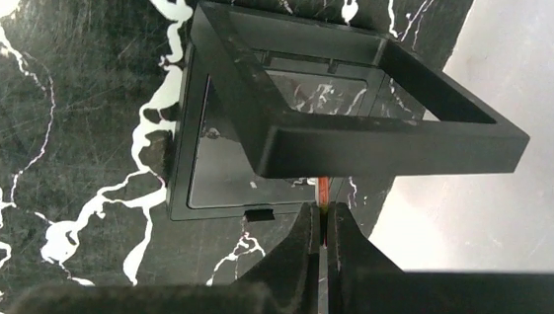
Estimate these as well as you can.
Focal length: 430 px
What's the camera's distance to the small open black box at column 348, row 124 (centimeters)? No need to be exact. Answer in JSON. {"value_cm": 9}
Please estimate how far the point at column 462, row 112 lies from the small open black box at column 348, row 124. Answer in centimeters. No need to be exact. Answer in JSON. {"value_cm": 5}
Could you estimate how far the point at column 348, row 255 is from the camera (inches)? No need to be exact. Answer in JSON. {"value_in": 4}
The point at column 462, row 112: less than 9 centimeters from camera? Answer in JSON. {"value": false}
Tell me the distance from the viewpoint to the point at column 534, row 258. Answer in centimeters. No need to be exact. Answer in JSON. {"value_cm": 17}
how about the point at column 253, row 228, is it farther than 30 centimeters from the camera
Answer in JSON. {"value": false}
